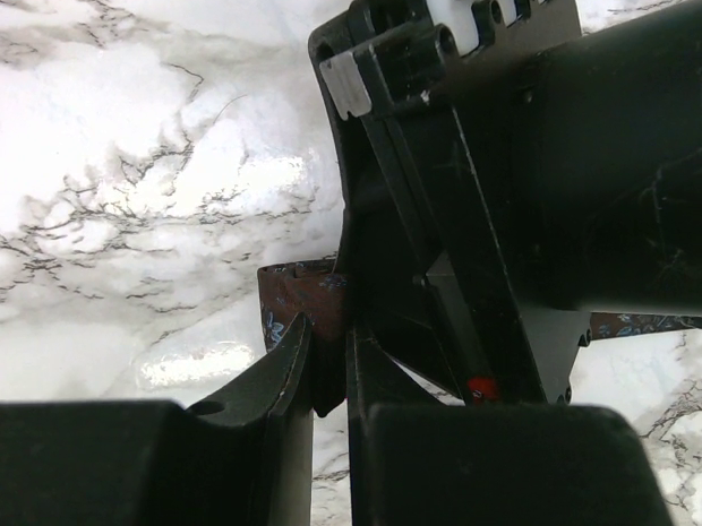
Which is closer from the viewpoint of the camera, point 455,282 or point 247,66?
point 455,282

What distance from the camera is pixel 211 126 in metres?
0.185

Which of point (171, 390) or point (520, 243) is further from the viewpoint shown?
point (171, 390)

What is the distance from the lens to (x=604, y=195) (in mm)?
71

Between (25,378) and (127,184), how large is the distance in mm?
97

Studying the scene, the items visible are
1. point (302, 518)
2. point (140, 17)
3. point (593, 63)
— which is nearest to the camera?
point (593, 63)

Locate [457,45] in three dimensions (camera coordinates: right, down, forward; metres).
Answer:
(0.017, -0.035, 0.072)

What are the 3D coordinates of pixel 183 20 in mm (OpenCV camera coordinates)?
(-68, -99, 181)

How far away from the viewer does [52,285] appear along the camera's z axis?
188 mm

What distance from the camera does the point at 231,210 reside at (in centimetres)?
19.0

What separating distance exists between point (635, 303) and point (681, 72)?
3.8cm

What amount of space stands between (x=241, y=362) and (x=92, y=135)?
115 mm

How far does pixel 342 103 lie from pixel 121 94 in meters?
0.154

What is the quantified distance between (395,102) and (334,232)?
0.131 meters

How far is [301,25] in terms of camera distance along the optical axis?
0.183 meters

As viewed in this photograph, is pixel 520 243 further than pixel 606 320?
No

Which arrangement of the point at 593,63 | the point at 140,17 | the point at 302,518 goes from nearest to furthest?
the point at 593,63
the point at 302,518
the point at 140,17

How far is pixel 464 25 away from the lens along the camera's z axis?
0.073 metres

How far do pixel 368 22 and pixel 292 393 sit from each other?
69mm

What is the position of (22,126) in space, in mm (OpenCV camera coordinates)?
(-135, -56, 181)

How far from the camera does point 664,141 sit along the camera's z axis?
64mm

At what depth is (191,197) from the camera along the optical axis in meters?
0.188

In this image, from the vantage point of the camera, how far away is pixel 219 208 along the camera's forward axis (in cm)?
18.9
